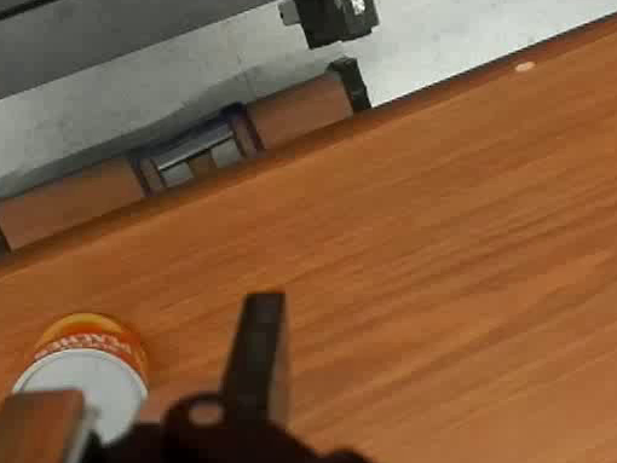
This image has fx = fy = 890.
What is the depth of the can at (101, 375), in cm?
43.0
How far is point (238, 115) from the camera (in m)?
1.097
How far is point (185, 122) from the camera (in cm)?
114.5
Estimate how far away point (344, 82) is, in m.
1.136
